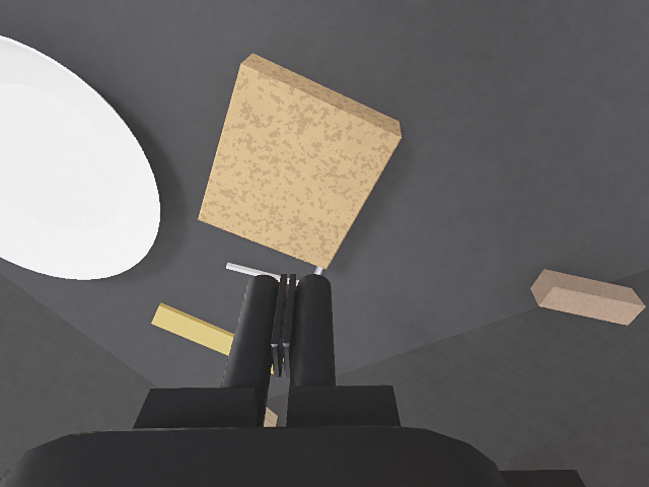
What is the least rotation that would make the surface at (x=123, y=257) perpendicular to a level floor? around 54 degrees
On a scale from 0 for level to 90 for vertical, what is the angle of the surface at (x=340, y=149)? around 0 degrees
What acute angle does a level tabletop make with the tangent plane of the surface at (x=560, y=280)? around 90 degrees
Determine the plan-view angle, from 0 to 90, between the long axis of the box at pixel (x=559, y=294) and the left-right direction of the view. around 11 degrees
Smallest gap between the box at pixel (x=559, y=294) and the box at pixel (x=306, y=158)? around 12.7 centimetres
